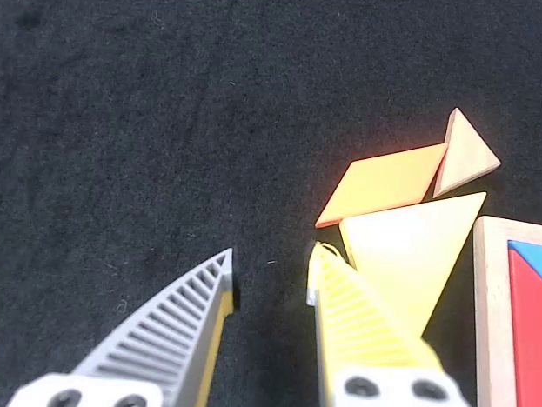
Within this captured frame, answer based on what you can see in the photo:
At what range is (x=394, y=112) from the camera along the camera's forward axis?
0.200 m

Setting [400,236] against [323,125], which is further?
[323,125]

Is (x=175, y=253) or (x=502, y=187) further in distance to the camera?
(x=502, y=187)

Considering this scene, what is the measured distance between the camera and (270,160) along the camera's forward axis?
0.187 m

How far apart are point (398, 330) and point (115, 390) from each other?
63 millimetres

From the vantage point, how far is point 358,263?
6.49 inches

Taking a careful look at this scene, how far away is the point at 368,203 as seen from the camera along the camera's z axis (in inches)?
7.03

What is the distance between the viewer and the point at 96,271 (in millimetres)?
164

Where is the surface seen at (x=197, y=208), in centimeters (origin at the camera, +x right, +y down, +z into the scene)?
(-3.3, 0.2, 17.6)

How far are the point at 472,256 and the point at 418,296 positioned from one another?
0.036 m

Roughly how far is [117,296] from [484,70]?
0.213 m

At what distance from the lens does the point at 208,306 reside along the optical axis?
4.09 inches

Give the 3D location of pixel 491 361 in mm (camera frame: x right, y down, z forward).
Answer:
(84, 60, 154)

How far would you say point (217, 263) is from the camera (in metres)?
0.124

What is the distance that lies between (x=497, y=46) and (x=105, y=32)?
21.1 cm

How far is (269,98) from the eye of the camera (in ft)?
0.653

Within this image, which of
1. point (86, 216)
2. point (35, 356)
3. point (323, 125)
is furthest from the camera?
point (323, 125)

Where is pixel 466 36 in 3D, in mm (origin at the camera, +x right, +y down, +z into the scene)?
(108, -92, 221)

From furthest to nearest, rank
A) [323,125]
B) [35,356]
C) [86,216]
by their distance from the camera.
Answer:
[323,125] > [86,216] > [35,356]

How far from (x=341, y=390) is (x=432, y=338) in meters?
0.104

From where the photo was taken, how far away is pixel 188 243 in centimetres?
17.0

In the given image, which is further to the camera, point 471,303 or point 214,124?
point 214,124
